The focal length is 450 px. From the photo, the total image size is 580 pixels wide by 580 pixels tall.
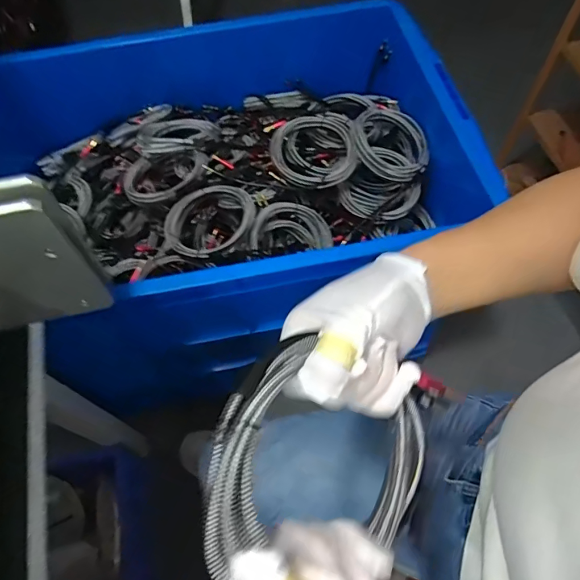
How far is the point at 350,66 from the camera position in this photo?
99.3 cm

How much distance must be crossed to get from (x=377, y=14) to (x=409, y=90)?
0.552 feet

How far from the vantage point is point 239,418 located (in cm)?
22.3

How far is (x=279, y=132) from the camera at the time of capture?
2.742 feet

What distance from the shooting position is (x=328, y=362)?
24.1 cm

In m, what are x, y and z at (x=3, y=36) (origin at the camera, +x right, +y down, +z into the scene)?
(-0.934, -0.825, 1.505)

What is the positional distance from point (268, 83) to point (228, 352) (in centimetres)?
61.2

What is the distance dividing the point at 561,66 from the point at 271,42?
64.5 centimetres

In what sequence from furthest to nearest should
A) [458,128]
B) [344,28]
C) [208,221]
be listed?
[344,28], [208,221], [458,128]

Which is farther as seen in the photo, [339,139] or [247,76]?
[247,76]

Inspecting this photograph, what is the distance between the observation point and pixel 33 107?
94.3 cm

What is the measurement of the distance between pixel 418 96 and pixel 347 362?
726 mm

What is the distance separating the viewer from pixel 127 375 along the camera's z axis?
851 mm

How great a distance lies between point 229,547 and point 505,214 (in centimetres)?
27.7

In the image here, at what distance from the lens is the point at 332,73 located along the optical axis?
101.1cm

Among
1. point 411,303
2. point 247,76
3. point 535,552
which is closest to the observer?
point 535,552

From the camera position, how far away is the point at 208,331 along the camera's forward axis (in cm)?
75.7

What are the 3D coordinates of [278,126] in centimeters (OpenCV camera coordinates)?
(-2.1, -30.1, 84.5)

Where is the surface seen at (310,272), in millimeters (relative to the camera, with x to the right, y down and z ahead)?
(27, -23, 620)

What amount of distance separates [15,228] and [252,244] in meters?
0.45

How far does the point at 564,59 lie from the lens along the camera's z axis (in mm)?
1008

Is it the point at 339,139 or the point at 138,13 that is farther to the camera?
the point at 138,13

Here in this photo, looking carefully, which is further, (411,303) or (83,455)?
(83,455)
